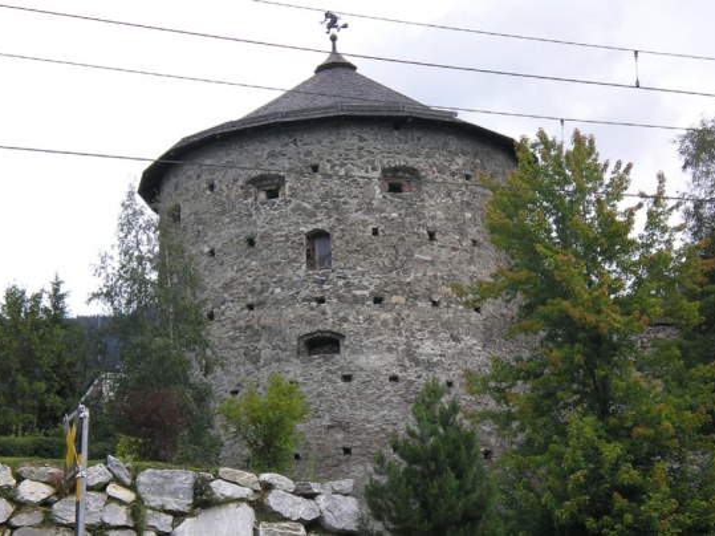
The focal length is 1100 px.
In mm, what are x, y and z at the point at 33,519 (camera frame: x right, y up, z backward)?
(-4354, -3381, -14820)

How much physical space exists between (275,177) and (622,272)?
25.6 feet

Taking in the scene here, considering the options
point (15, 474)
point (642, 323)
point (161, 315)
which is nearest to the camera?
point (15, 474)

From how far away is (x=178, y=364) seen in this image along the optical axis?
67.4 feet

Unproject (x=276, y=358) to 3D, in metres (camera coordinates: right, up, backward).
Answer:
(-1.62, -1.82, -22.07)

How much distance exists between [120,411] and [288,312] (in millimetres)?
4638

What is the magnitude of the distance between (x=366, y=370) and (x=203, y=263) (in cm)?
457

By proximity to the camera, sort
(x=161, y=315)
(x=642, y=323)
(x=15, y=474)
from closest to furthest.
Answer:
(x=15, y=474) < (x=642, y=323) < (x=161, y=315)

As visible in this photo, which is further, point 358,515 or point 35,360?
point 35,360

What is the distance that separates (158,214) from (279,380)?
6.43 m

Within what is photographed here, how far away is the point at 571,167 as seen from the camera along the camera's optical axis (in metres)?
20.4

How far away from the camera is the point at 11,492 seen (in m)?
15.0

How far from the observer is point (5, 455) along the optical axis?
1664 cm

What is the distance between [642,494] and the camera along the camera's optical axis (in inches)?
678

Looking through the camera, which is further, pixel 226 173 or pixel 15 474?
pixel 226 173

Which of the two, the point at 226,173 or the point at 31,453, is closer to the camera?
the point at 31,453

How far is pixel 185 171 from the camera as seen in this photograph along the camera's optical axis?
24964 millimetres

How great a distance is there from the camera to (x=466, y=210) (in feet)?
77.6

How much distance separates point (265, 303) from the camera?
891 inches

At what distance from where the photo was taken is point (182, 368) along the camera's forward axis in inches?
813

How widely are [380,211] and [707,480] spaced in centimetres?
856

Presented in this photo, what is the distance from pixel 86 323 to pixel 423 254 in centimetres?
723

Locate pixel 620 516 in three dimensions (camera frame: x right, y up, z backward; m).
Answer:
(4.04, -3.83, -17.01)
